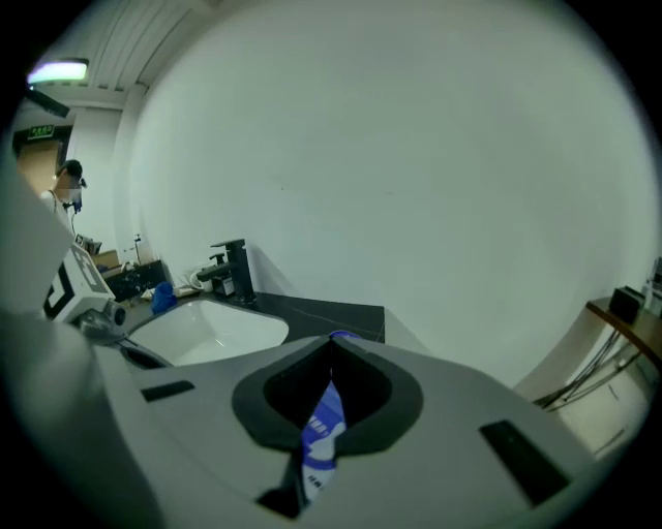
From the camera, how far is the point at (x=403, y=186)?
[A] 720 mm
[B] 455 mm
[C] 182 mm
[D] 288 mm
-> D
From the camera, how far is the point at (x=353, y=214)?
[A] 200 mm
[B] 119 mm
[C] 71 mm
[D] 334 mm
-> D
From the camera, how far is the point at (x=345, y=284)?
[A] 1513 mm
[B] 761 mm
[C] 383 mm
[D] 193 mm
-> C
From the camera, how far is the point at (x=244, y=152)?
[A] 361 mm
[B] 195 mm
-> A
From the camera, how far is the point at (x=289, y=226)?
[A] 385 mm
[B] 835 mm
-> A
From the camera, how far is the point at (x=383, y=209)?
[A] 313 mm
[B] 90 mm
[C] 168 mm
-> A
